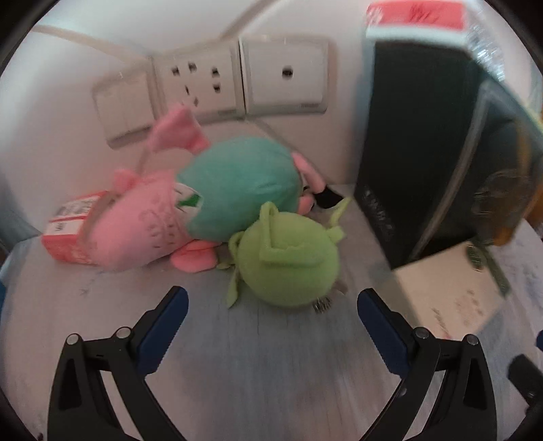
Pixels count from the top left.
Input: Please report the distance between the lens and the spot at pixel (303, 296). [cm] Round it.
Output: 11 centimeters
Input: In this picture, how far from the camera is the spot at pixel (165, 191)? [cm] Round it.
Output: 14 centimeters
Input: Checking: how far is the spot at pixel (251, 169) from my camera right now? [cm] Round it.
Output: 13 centimeters
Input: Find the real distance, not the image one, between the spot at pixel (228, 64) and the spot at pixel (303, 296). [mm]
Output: 199 millimeters
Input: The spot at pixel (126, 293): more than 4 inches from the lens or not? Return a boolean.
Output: true
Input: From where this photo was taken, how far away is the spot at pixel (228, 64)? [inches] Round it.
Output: 6 inches
